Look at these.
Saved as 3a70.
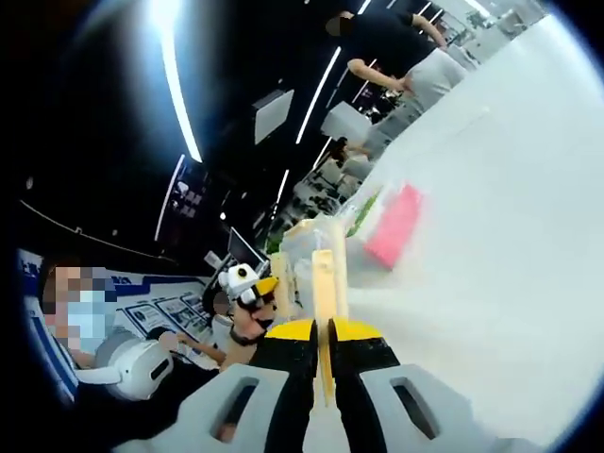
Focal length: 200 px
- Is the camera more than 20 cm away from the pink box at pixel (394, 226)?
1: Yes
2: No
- 1
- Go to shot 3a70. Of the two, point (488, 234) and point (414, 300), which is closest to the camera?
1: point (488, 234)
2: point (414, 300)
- 1
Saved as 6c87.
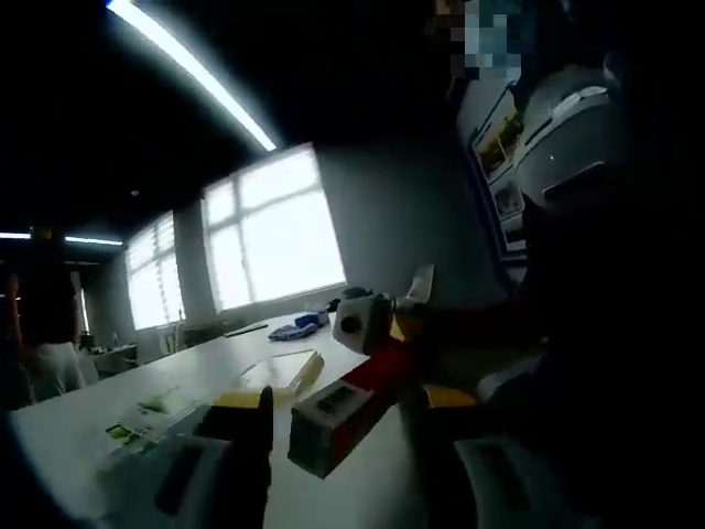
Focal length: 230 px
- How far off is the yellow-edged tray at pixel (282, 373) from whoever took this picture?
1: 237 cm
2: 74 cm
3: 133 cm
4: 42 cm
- 4
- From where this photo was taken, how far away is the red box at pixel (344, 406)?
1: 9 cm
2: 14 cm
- 1
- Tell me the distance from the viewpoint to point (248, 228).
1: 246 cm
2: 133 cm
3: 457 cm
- 1
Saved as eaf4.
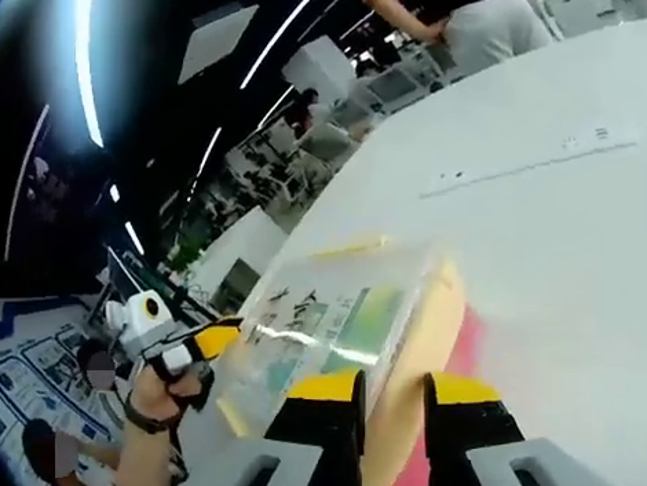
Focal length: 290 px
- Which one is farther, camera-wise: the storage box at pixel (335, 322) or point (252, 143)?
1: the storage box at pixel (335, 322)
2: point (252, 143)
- 2
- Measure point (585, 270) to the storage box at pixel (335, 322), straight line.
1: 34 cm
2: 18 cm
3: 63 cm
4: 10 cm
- 2
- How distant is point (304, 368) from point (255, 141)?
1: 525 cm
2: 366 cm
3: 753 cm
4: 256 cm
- 1
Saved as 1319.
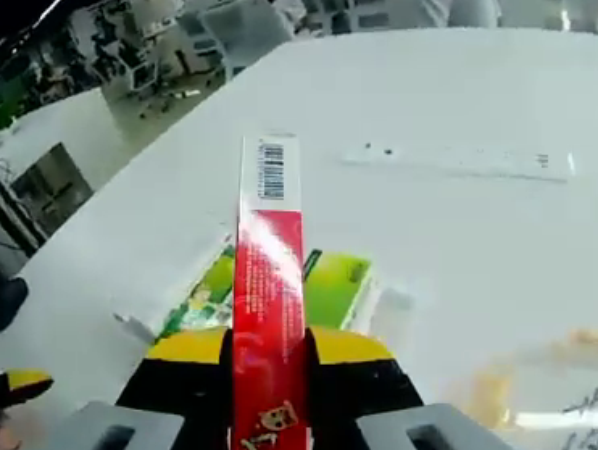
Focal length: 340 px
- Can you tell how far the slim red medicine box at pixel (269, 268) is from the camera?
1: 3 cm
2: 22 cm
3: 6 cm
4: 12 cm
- 4
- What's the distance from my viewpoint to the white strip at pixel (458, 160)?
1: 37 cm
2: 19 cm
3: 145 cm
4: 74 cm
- 1
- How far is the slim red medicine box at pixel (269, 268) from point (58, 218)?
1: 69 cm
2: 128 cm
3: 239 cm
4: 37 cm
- 3
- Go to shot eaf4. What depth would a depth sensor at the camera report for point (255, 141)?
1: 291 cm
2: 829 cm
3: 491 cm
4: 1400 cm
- 3
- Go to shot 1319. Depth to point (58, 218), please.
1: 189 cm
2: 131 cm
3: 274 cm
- 1
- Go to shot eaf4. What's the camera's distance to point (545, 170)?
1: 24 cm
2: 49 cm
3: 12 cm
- 1
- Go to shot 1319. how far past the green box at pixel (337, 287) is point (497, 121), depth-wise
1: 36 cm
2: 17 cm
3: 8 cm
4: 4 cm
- 2
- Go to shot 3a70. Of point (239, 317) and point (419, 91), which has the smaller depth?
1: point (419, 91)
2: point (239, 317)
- 2
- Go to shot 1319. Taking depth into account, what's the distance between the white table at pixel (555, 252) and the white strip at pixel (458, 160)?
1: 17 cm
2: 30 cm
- 1
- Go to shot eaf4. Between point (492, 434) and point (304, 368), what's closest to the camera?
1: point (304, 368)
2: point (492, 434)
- 2
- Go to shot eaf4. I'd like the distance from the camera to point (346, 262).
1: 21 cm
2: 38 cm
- 1
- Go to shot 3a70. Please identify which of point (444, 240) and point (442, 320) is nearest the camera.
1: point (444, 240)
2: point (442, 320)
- 2
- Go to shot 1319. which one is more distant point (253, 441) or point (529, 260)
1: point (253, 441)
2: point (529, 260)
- 2
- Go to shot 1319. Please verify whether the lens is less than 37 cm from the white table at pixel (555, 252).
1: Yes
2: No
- 1
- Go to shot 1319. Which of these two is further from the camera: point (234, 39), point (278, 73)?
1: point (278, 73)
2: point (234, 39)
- 2
